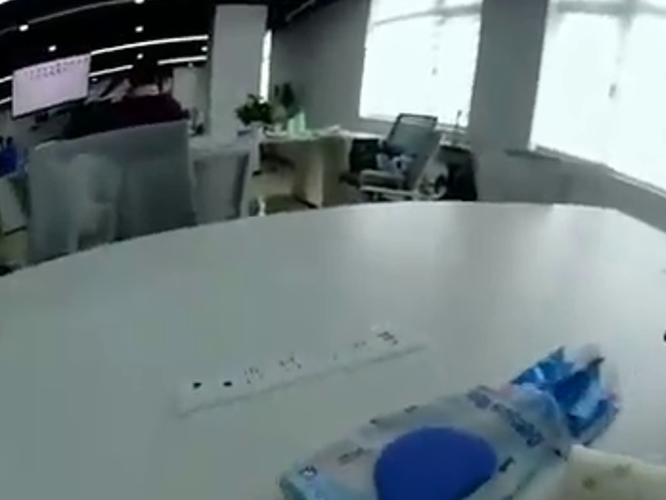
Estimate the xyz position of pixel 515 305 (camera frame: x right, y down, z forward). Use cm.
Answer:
(25.4, 7.2, 52.5)

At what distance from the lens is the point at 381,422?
1.057ft

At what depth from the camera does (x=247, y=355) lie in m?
0.435

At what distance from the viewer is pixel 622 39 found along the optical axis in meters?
1.615

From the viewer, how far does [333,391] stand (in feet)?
1.230

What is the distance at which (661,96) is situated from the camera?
1.507m

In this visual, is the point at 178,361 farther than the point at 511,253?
No

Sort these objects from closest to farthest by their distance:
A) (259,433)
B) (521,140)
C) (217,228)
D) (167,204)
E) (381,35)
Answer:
(259,433) → (217,228) → (167,204) → (521,140) → (381,35)

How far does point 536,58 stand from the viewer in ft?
7.164

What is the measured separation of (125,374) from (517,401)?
0.425 m

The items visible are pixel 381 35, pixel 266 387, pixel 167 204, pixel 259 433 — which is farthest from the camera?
pixel 381 35

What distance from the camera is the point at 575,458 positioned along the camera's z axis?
23.7 centimetres

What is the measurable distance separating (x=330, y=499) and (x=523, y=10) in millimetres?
2912

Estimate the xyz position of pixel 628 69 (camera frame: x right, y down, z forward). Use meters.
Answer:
(1.489, -1.116, 1.642)

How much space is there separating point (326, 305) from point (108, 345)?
0.301 meters

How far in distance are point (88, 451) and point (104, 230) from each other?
76.1cm

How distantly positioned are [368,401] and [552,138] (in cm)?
241.1

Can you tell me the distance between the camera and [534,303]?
1.735 feet

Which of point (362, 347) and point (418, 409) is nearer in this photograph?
point (418, 409)

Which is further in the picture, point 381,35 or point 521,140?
point 381,35

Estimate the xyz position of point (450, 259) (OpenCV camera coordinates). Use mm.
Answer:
(196, 13, 665)

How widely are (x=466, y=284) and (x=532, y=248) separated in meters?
0.255

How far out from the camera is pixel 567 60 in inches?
78.27
